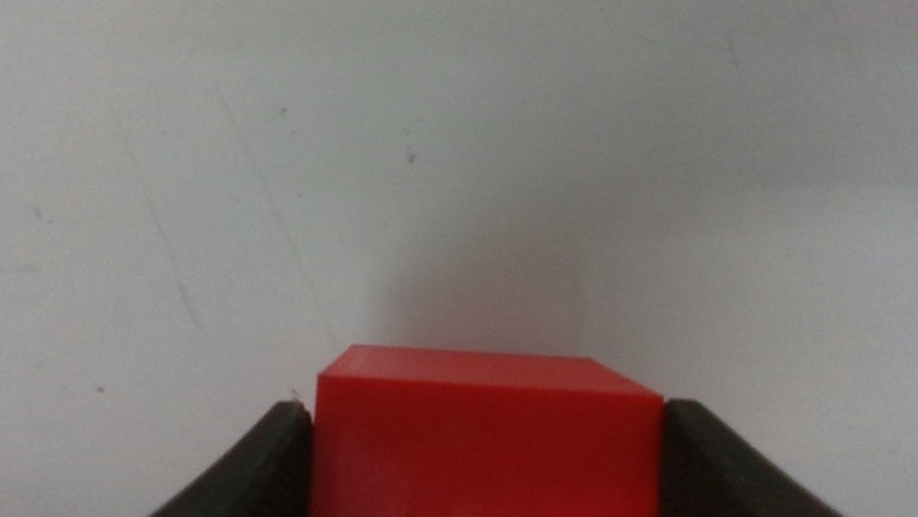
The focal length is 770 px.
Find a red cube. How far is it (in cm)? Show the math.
Pixel: (487, 451)
Edge pixels: (315, 456), (657, 473)
Apparent size = √((657 - 315)² + (473 - 456)²) = 342 px
True size ≈ 4.8 cm
Depth = focal length × true size / apparent size = 770 × 4.8 / 342 = 10.8 cm
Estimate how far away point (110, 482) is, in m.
0.16
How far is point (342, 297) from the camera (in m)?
0.16
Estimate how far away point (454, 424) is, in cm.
10.7
